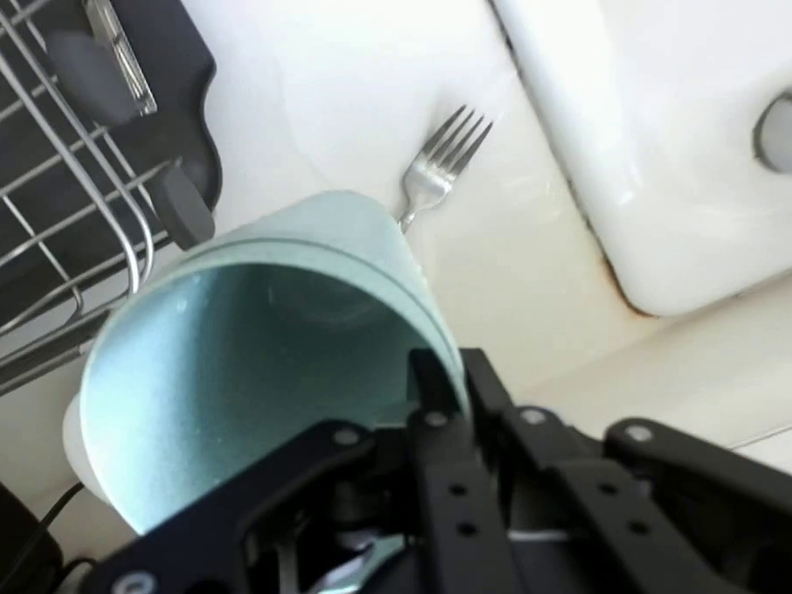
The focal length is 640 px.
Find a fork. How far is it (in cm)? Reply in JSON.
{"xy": [432, 180], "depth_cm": 37.7}
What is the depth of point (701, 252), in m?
0.384
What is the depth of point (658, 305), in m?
0.403
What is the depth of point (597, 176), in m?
0.369
